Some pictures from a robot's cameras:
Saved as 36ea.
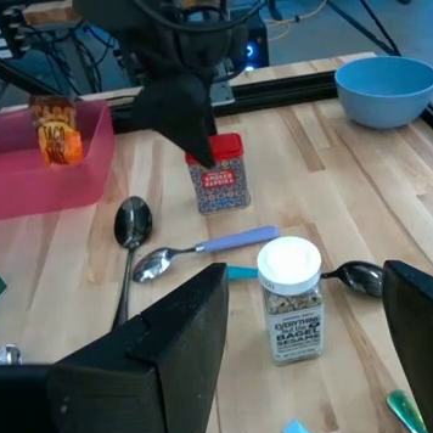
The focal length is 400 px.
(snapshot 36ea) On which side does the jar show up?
right
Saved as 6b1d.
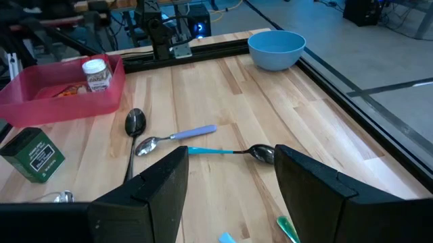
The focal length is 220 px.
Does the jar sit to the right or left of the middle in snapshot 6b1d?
left
